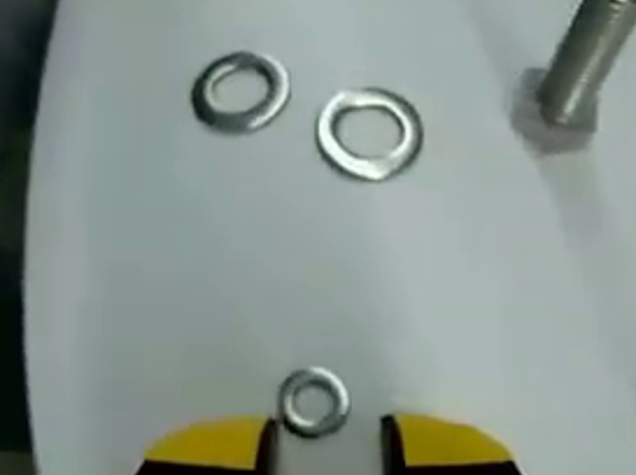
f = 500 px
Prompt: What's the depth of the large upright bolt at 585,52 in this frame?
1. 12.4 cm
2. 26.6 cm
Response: 1. 12.4 cm

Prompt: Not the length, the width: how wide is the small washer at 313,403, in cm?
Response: 2.0 cm

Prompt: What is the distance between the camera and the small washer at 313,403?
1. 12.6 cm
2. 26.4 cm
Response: 1. 12.6 cm

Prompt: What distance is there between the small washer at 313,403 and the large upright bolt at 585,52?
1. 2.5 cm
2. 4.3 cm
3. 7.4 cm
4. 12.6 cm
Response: 4. 12.6 cm

